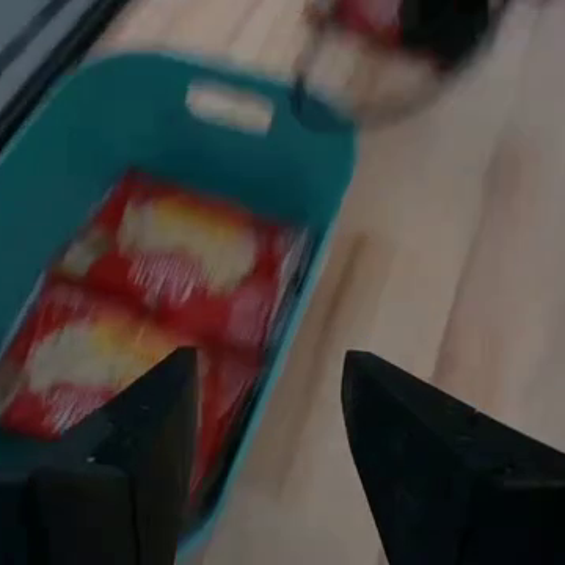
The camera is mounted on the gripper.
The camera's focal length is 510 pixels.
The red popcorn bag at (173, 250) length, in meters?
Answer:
Approximately 0.149 meters.
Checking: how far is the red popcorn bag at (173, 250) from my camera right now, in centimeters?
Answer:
About 34.7 centimeters.
